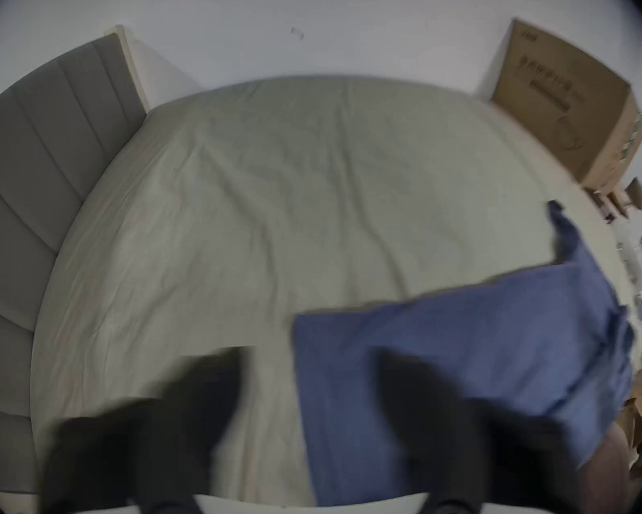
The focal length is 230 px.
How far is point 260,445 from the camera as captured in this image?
155 millimetres

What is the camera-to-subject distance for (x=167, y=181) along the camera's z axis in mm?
334

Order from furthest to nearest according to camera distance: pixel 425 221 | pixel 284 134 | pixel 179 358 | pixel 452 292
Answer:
pixel 284 134
pixel 425 221
pixel 452 292
pixel 179 358

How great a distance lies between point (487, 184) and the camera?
34.4 centimetres

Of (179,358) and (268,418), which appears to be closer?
(268,418)

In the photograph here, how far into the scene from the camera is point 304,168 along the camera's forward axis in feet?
1.113

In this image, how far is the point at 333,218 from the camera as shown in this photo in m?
0.285

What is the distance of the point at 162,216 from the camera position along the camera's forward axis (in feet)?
0.952

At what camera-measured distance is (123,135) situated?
0.452 m

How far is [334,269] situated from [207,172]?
0.274m

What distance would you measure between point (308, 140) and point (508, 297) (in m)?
0.399

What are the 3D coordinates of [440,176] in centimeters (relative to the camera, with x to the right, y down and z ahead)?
(20.4, -13.5, 34.2)

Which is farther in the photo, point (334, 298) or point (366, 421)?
point (334, 298)

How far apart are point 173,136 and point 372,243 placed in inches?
20.45

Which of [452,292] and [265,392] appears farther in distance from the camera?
[452,292]

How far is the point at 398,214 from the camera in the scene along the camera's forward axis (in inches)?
11.48

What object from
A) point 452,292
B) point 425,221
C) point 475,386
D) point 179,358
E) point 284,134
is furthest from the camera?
point 284,134

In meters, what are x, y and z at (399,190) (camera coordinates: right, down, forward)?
(0.116, -0.097, 0.318)

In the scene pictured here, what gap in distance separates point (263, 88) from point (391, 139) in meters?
0.457

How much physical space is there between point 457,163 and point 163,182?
547 mm

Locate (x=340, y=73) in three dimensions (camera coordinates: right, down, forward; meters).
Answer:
(0.078, -0.658, 0.656)

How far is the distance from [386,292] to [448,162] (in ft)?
0.995

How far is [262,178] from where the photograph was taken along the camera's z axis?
0.327 meters
